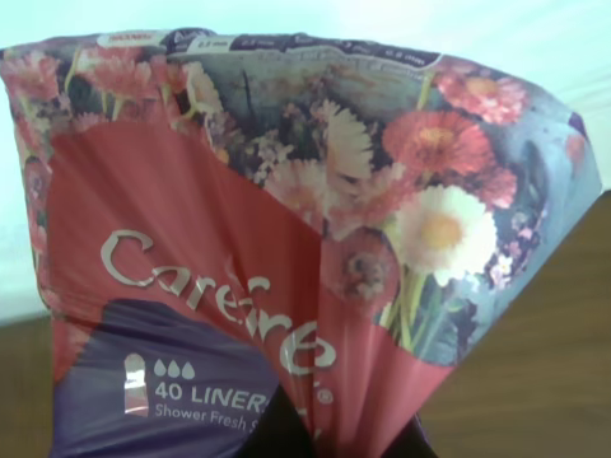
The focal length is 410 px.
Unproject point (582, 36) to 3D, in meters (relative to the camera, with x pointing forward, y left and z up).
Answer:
(0.186, -0.132, 0.092)

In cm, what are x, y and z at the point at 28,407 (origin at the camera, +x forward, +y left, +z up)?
(42.5, 27.1, -17.6)

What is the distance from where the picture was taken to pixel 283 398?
0.234 feet

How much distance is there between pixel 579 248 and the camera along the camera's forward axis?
0.977 ft

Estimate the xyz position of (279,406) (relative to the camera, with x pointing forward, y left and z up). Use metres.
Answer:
(0.069, 0.004, -0.030)

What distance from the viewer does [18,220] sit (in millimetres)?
310

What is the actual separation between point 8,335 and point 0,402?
72 millimetres

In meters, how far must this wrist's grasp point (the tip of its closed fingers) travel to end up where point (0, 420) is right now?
0.48

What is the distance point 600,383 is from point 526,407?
0.05 meters

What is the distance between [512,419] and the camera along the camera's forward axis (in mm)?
271

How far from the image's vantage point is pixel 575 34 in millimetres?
185

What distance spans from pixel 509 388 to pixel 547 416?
1.10 inches

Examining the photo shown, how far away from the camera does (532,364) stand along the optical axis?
0.28 metres

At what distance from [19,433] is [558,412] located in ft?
1.56

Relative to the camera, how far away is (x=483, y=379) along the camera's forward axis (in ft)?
0.94

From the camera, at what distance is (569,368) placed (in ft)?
0.89

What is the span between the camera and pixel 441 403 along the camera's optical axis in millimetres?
291

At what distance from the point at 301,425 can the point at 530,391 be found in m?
0.27

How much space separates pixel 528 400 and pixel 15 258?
41.6 cm
